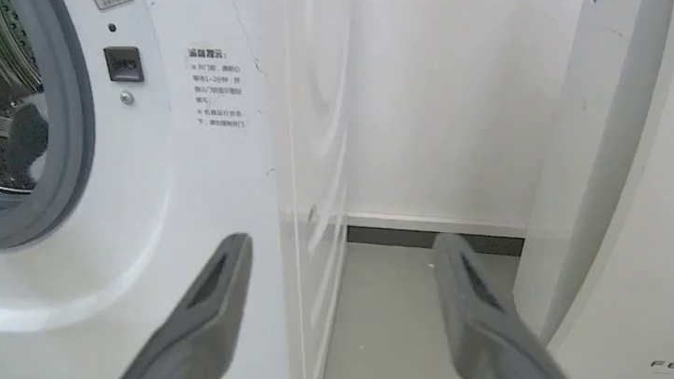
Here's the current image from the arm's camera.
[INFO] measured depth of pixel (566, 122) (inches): 22.0
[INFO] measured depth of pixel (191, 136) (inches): 11.5
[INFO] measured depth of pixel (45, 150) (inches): 20.0
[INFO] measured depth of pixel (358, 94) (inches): 31.6
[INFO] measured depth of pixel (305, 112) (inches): 15.6
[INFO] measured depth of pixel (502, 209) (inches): 33.9
